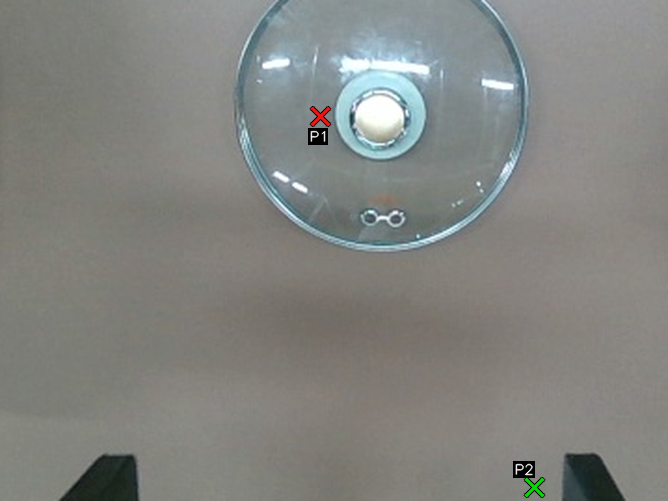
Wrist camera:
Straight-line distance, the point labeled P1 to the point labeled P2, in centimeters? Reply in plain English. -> Estimated: 39.3 cm.
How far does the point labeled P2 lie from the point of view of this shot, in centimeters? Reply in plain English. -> The point labeled P2 sits about 67.2 cm away.
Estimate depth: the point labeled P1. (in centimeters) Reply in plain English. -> I'd estimate 59.3 cm.
